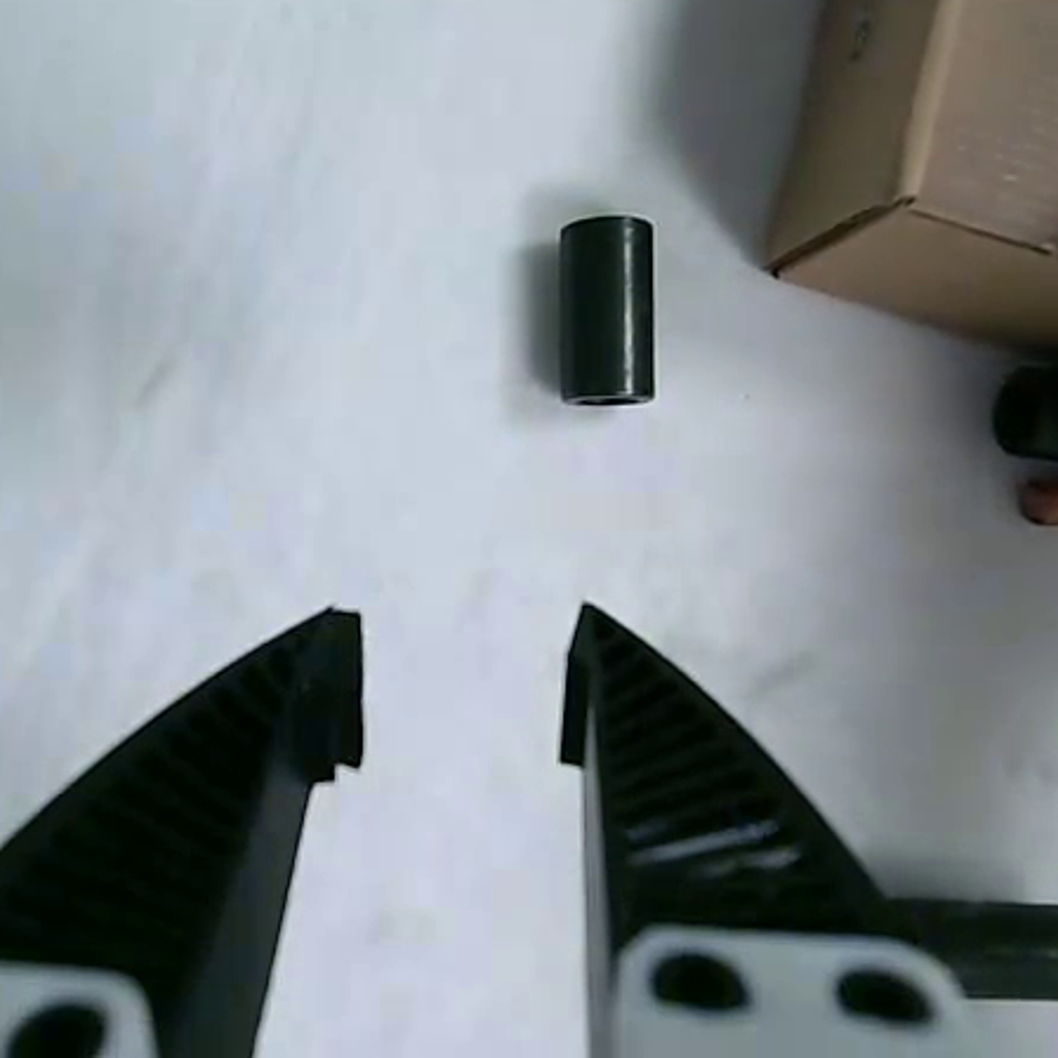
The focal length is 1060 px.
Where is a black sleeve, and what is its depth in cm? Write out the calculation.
Position in the image: (609, 314)
Edge pixels: (606, 217), (606, 404)
Span in pixels = 404 - 217 = 187 px
Physical span ≈ 3.7 cm
Distance = focal length × physical span / span in pixels = 1060 × 3.7 / 187 = 21.0 cm
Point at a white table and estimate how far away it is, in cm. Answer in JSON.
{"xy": [17, 281], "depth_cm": 21.7}
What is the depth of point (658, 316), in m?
0.23
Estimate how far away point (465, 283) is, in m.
0.23
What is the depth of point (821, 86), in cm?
22.6
